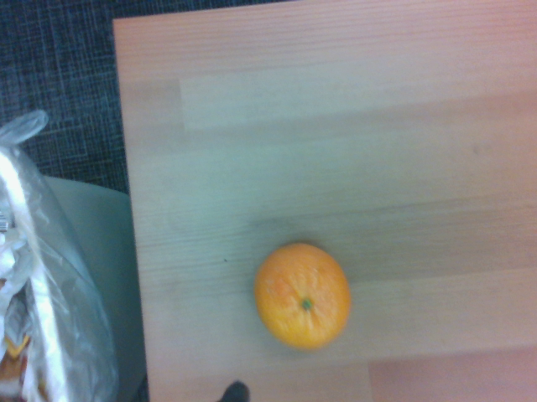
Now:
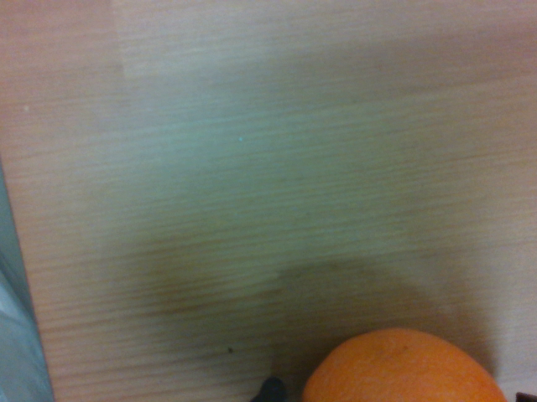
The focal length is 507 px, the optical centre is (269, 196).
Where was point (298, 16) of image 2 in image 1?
[260, 108]
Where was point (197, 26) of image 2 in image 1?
[217, 111]
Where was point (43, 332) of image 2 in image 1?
[137, 247]
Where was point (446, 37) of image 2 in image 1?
[324, 119]
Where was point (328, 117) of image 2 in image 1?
[273, 151]
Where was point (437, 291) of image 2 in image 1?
[322, 233]
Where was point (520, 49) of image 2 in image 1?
[357, 125]
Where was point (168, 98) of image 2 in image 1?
[202, 141]
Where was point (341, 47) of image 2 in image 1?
[278, 122]
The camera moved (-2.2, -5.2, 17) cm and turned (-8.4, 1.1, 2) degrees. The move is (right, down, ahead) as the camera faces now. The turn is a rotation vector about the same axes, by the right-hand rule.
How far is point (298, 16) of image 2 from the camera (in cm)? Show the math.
Same point in image 1: (260, 108)
Lens distortion: small
Corrected for the turn = (260, 108) rotated by (8.4, -1.1, -2) degrees = (245, 29)
Parallax in x = 245 − 298 = -53 px
Pixels from centre = 245 − 269 = -24 px
Depth = (focal length × move right − pixels from centre × move ahead) / parallax = (507 × (-2.2) − (-24) × 17) / (-53) = (-1115.4 − (-408)) / (-53) = -707.4 / (-53) = 13.3 cm
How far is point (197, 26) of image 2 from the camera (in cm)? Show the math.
Same point in image 1: (217, 111)
Lens distortion: small
Corrected for the turn = (217, 111) rotated by (8.4, -1.1, -2) degrees = (201, 34)
Parallax in y = 34 − 26 = 8 px, too small to triangulate
Estimated depth ≈ 13.9 cm
